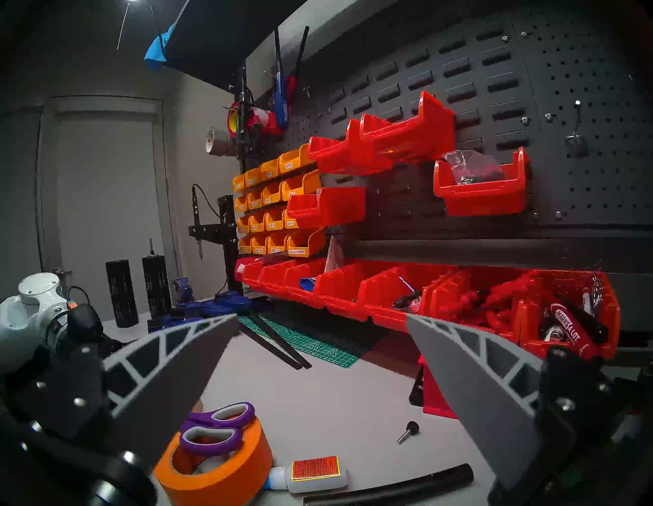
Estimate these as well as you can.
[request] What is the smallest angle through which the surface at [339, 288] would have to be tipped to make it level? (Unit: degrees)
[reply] 87 degrees
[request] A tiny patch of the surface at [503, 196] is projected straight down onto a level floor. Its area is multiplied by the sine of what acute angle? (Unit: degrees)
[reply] 46 degrees
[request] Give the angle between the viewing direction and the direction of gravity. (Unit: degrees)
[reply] 83 degrees
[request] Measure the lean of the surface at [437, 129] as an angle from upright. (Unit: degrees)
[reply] 10 degrees
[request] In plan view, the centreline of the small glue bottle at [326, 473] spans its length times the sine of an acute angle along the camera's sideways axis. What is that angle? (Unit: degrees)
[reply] 84 degrees
